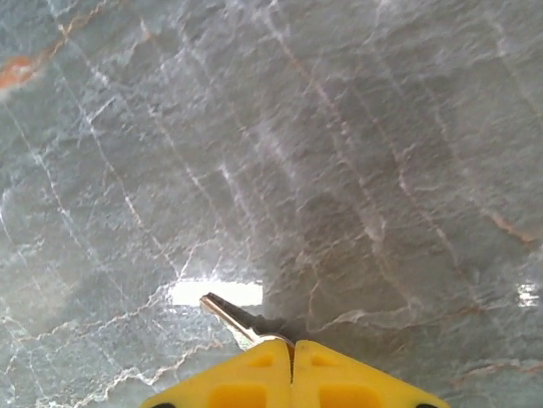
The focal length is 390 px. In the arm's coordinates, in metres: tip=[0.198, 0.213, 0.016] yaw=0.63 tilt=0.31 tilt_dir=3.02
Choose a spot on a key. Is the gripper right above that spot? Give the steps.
Key: at (236, 319)
Spot straight below the gripper: (300, 350)
Offset right in the picture ≈ -0.016 m
Offset up in the picture ≈ 0.007 m
Picture right, in the arm's axes = (cos(yaw), sin(yaw)) = (cos(0.63), sin(0.63)) = (0.808, 0.589)
Picture up, in the arm's axes = (-sin(yaw), cos(yaw)) = (-0.589, 0.808)
Move = offset right × picture right + offset up × picture up = -0.016 × (0.808, 0.589) + 0.007 × (-0.589, 0.808) = (-0.017, -0.004) m
New position = tip + move = (0.198, 0.213) + (-0.017, -0.004) = (0.181, 0.209) m
Distance to move = √((-0.017)² + (-0.004)²) = 0.017 m
Lined up (within 0.02 m)? 0.017 < 0.02, so yes
